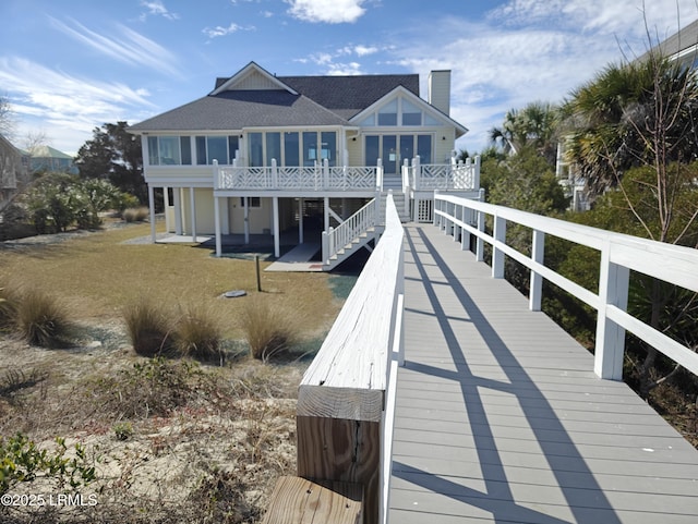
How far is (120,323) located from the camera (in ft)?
35.8

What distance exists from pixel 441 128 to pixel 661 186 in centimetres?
1739

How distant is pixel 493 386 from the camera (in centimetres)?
363

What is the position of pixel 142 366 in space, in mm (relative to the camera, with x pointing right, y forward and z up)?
(-3019, 7137, -1530)

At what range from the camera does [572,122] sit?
1360 cm

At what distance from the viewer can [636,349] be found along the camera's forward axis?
27.8 ft

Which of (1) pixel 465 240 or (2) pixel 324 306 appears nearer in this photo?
(1) pixel 465 240

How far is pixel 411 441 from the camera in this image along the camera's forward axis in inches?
113

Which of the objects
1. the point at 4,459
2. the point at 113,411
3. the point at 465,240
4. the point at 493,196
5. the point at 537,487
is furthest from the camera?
the point at 493,196

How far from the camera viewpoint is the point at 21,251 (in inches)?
853

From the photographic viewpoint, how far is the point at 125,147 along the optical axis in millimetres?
45094

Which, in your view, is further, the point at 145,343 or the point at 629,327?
the point at 145,343

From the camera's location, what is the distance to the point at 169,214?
2916cm

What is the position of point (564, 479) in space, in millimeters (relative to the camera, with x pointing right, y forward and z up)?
(1100, 2494, -1114)

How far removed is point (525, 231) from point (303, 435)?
49.1 feet

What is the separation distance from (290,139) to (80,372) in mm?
18011

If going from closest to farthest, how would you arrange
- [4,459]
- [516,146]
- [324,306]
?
1. [4,459]
2. [324,306]
3. [516,146]

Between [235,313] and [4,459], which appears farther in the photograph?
[235,313]

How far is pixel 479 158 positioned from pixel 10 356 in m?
14.3

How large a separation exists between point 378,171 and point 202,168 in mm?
9886

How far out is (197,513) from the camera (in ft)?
12.3

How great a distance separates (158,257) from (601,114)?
16464 mm

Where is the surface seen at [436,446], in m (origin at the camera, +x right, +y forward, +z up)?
(0.51, 2.83, -1.07)
